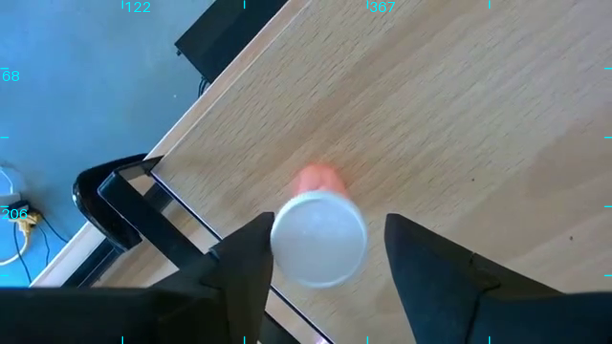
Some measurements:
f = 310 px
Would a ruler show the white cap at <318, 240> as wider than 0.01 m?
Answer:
yes
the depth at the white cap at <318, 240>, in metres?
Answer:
about 0.080 m
